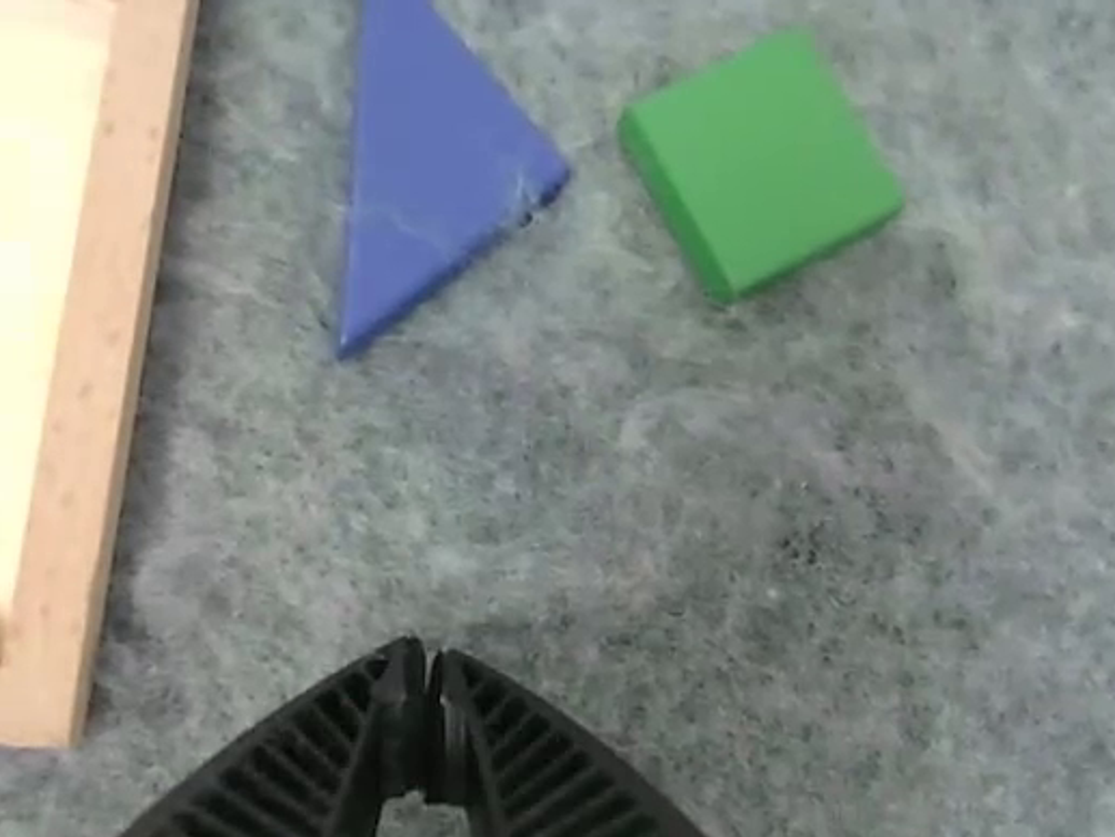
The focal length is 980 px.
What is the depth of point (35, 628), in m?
0.13
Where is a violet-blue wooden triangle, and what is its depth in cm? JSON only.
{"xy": [428, 160], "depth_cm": 15.6}
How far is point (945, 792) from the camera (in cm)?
16.2
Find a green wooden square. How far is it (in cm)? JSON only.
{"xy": [760, 156], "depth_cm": 16.5}
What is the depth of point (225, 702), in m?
0.14
